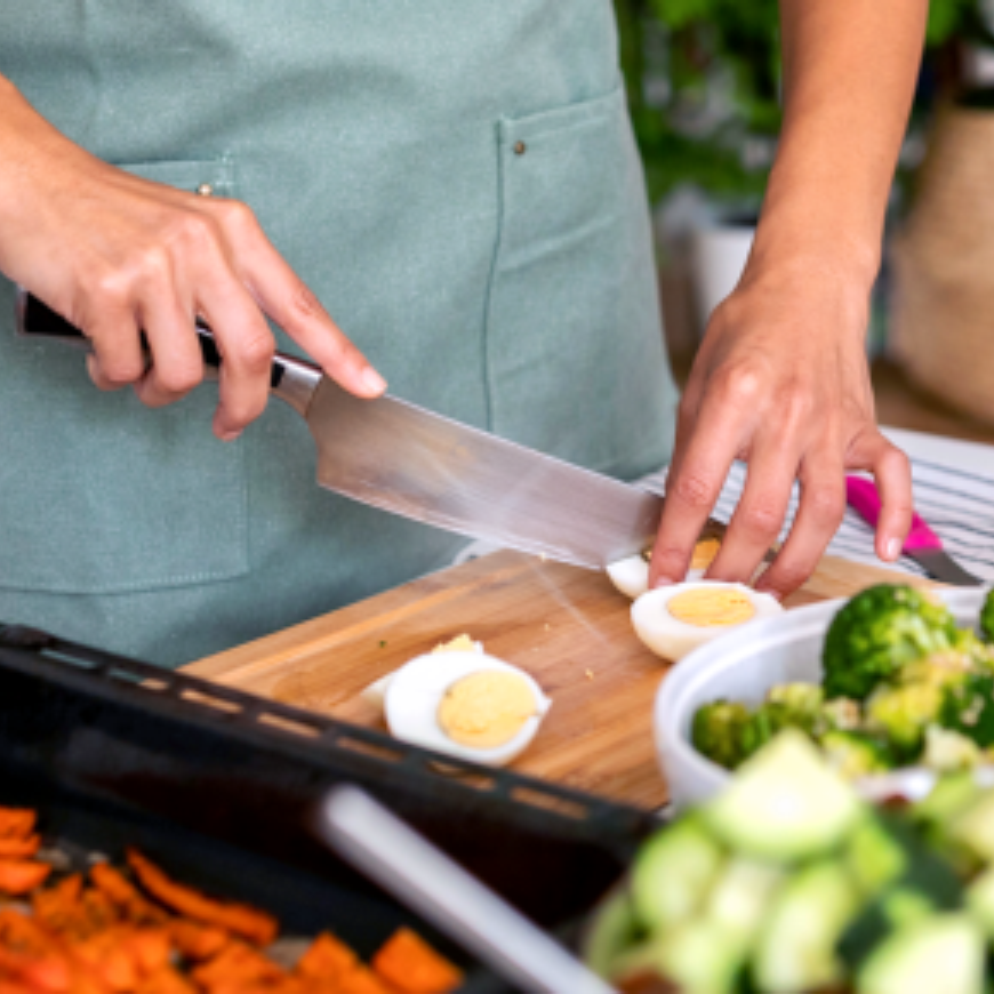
Need the farther of the chef's knife near x=437, y=464 and the white bowl near x=800, y=663 from the camera.
chef's knife
Give me the width of the chef's knife near x=437, y=464, please. Measure in millimeters.
42
What distance is there between the chef's knife near x=437, y=464 and the white bowl near x=800, y=663, in millimeters?
225
